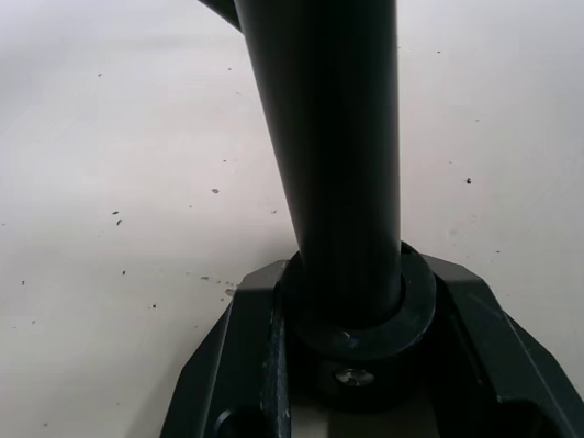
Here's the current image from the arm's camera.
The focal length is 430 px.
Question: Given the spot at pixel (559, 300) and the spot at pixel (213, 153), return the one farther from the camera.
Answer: The spot at pixel (213, 153)

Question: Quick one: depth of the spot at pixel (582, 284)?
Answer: Approximately 9.8 cm

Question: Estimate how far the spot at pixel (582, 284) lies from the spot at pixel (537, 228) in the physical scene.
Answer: Approximately 1.8 cm

